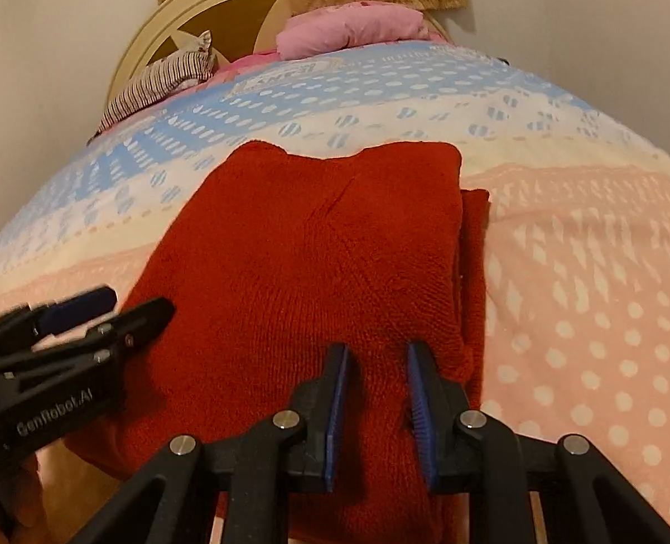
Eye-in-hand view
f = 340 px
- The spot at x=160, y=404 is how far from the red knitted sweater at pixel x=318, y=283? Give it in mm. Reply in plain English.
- Going straight from the red knitted sweater at pixel x=318, y=283 to the spot at x=160, y=404 covers 86 millimetres.
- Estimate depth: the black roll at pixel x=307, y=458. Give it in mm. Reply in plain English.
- I can't answer that: there isn't a black roll in the photo.
